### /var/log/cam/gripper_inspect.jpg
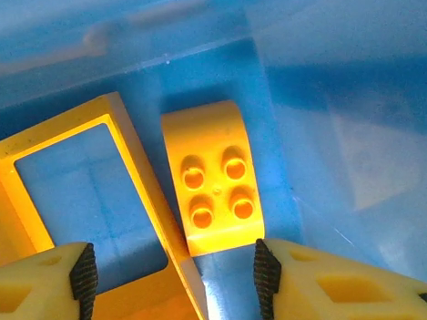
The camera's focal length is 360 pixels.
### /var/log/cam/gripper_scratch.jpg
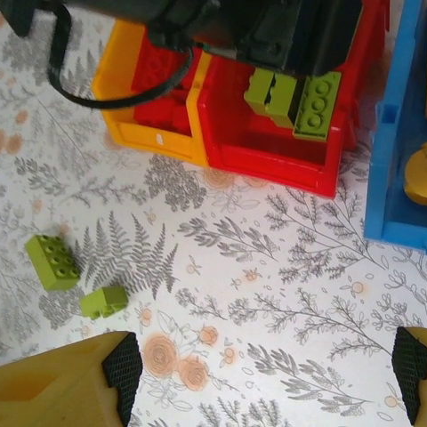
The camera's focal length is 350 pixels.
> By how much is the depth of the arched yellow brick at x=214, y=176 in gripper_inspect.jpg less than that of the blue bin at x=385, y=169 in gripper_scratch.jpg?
2.2 in
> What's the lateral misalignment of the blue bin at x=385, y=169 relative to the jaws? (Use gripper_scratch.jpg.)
2.7 in to the right
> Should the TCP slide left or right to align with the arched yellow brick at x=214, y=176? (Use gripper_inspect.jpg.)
Right
